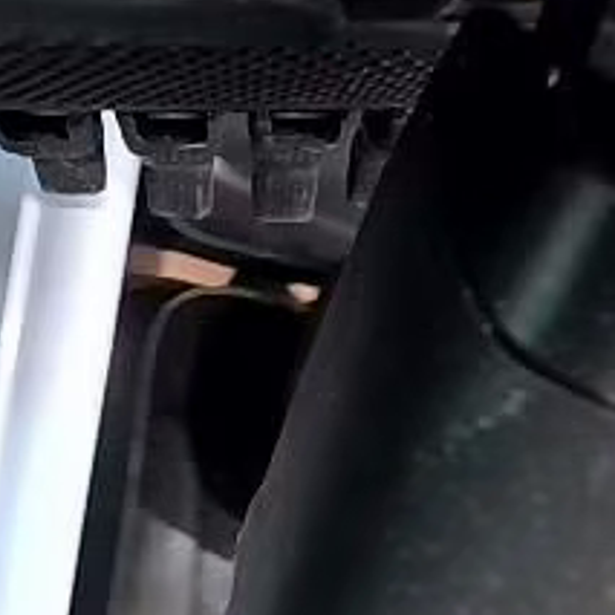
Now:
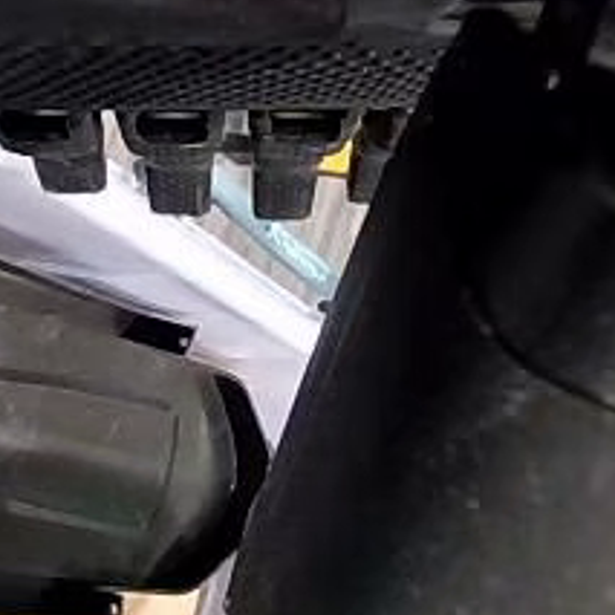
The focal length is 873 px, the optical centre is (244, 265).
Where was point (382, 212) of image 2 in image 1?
on the gripper
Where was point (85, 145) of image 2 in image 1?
on the gripper
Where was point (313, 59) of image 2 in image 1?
on the gripper
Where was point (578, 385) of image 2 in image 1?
on the gripper
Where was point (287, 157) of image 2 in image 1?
on the gripper
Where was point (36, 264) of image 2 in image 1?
out of view
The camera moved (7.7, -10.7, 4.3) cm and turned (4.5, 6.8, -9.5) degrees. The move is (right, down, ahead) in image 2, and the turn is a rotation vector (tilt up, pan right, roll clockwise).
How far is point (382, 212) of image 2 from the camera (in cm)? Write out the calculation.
In image 1: it moves with the camera, so can't triangulate
Depth ≈ 7.3 cm
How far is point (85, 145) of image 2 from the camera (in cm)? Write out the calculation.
In image 1: it moves with the camera, so can't triangulate
Depth ≈ 14.3 cm
